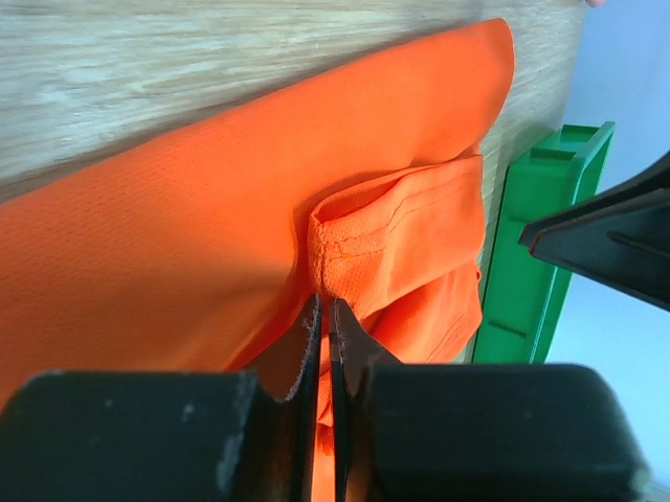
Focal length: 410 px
How big is the sideways gap from the hand to the orange cloth at (175, 255), and which way? (Unit: mm)
40 millimetres left
